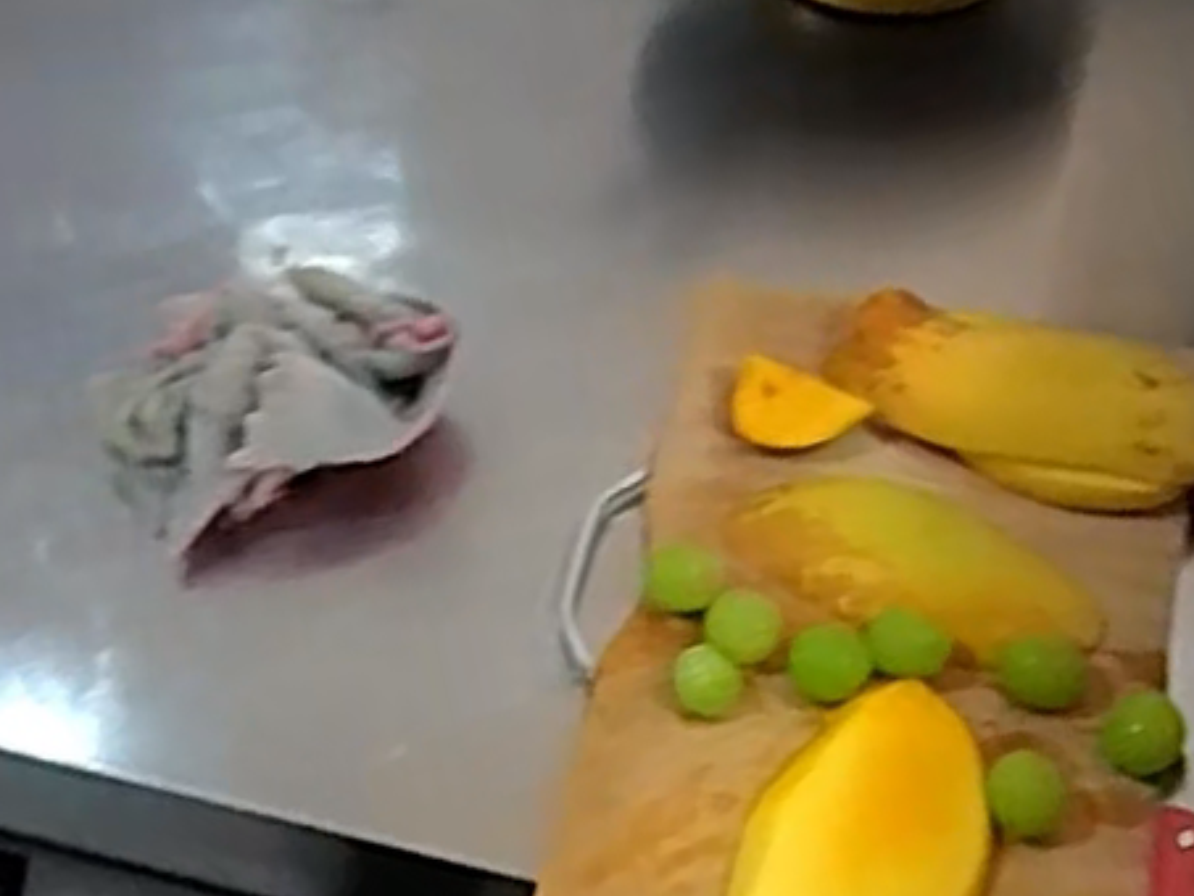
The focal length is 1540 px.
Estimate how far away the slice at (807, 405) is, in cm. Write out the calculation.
Endpoints: (735, 374), (866, 420)
True size ≈ 6.0 cm
Size in pixels = √((866 − 735)² + (420 − 374)²) = 139 px
Distance from the camera = focal length × true size ÷ size in pixels = 1540 × 6.0 ÷ 139 = 66.5 cm
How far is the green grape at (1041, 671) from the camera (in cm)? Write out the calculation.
Endpoints: (991, 673), (1091, 673)
True size ≈ 3.8 cm
Size in pixels = 1091 − 991 = 100 px
Distance from the camera = focal length × true size ÷ size in pixels = 1540 × 3.8 ÷ 100 = 58.5 cm
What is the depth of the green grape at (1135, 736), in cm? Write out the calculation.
Endpoints: (1140, 689), (1140, 782)
True size ≈ 3.5 cm
Size in pixels = 782 − 689 = 93 px
Distance from the camera = focal length × true size ÷ size in pixels = 1540 × 3.5 ÷ 93 = 58.0 cm
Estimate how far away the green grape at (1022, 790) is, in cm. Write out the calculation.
Endpoints: (1027, 748), (1027, 844)
True size ≈ 3.5 cm
Size in pixels = 844 − 748 = 96 px
Distance from the camera = focal length × true size ÷ size in pixels = 1540 × 3.5 ÷ 96 = 56.1 cm
